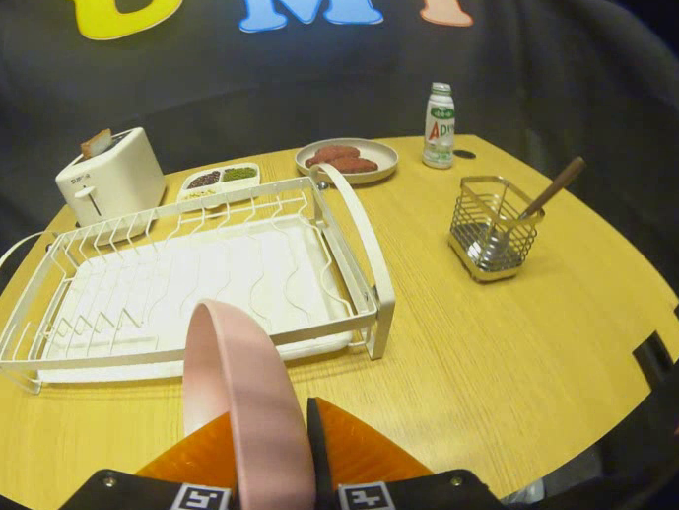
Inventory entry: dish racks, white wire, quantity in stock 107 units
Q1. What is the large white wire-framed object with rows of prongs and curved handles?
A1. It is a dish drying rack.

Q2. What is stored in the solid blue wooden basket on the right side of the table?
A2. The basket on the right is not blue wood but metal wire, and it holds a utensil with a brown handle.

Q3. How much more remote from the camera is the small bottle at <439, 125> than the white toaster at <110, 177> (cm)? Use a full sentence.
A3. The depth of the small bottle at <439, 125> exceeds that of the white toaster at <110, 177> by 17.6 cm.

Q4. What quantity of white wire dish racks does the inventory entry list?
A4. The entry lists 107 units in stock.

Q5. Which one is more in the foreground, the spot at pixel <33, 319> or the spot at pixel <334, 44>? Use a full sentence.
A5. Of the spot at pixel <33, 319> and the spot at pixel <334, 44>, the shallower in depth is the spot at pixel <33, 319>.

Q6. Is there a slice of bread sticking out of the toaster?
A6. Yes, there is.

